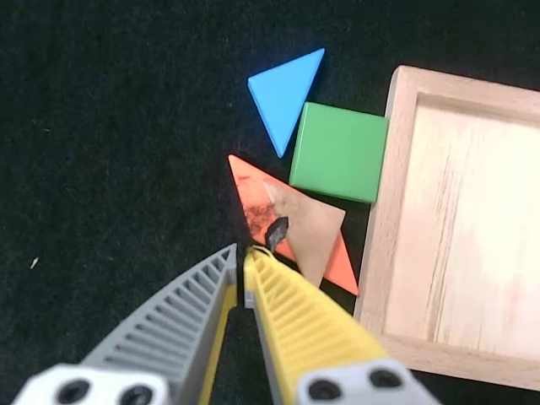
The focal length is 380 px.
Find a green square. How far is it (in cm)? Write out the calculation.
Position in the image: (340, 143)
Edge pixels: (331, 195), (347, 109)
Apparent size = √((347 - 331)² + (195 - 109)²) = 87 px
Real size ≈ 3.5 cm
Depth = focal length · real size / apparent size = 380 · 3.5 / 87 = 15.3 cm
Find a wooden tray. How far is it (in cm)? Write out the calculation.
Position in the image: (449, 299)
Edge pixels: (443, 372), (489, 83)
Apparent size = √((489 - 443)² + (372 - 83)²) = 293 px
Real size ≈ 11.8 cm
Depth = focal length · real size / apparent size = 380 · 11.8 / 293 = 15.3 cm
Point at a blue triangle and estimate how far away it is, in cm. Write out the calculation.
Position in the image: (280, 89)
Edge pixels: (248, 81), (303, 103)
Apparent size = √((303 - 248)² + (103 - 81)²) = 59 px
Real size ≈ 2.4 cm
Depth = focal length · real size / apparent size = 380 · 2.4 / 59 = 15.5 cm
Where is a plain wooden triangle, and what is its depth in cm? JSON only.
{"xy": [315, 221], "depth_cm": 14.5}
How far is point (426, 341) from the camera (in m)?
0.15
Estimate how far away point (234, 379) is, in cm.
15.0
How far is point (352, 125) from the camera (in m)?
0.15
